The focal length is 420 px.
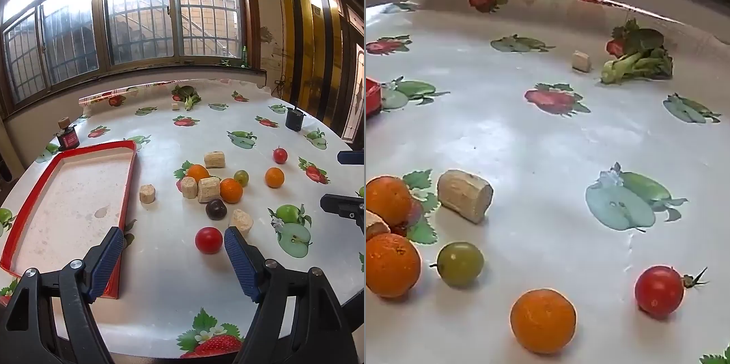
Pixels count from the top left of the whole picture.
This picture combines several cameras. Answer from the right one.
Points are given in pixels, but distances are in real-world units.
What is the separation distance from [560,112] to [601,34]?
29.5cm

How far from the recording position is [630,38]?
65.0cm

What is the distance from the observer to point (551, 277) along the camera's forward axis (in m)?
0.264

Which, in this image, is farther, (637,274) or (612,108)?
(612,108)

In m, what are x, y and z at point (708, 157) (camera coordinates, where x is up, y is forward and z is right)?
(0.032, 0.444, 0.178)

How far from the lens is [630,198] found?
0.351 meters

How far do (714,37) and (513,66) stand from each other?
0.324 m

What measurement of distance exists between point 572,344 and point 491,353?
0.047m

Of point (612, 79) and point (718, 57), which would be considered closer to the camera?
point (612, 79)

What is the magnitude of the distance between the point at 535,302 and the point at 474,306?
4.3cm

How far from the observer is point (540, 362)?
213 mm

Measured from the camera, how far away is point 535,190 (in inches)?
13.09

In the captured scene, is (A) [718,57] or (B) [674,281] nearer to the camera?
(B) [674,281]

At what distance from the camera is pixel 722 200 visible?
38.2 cm

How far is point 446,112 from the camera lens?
40.8 centimetres

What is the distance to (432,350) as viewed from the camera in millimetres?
204

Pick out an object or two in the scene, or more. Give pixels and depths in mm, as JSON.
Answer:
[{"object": "green tomato", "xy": [461, 263], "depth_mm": 234}]

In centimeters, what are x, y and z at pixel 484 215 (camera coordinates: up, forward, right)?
(-2.4, 29.7, -4.5)
